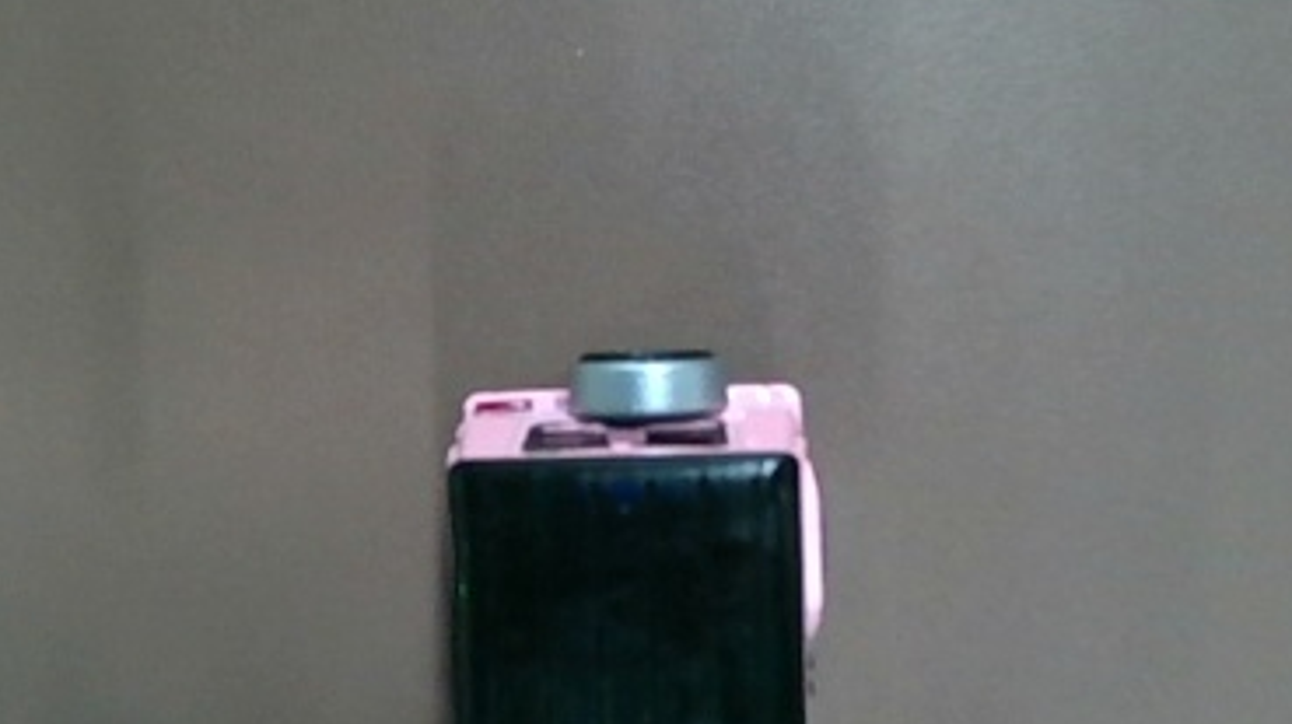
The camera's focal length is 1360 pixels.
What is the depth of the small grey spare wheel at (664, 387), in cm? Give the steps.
True span ≈ 1.9 cm
Endpoints: (571, 391), (722, 386)
Apparent span = √((722 − 571)² + (391 − 386)²) = 151 px
Depth = focal length × true span ÷ apparent span = 1360 × 1.9 ÷ 151 = 17.1 cm
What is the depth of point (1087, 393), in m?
0.20
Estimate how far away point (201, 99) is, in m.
0.21
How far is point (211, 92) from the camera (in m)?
0.21
